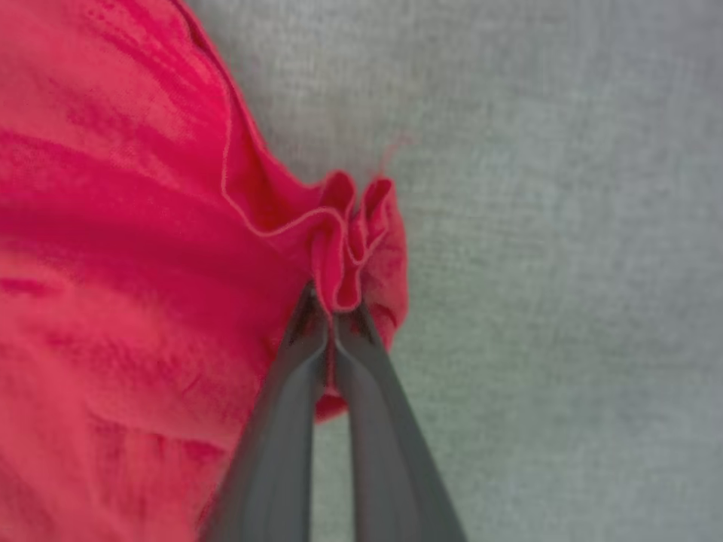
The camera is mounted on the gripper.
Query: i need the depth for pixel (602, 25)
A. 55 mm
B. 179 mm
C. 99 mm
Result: C.
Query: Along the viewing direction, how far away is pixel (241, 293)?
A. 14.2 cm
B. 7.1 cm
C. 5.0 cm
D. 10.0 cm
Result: D.
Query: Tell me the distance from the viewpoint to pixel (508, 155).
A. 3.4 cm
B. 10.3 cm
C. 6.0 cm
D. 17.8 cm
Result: B.
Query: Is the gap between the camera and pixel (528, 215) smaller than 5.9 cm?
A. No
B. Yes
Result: A.
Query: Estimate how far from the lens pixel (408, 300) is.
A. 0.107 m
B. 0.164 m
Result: A.
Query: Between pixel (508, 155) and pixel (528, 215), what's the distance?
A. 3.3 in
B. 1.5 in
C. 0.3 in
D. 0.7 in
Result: D.
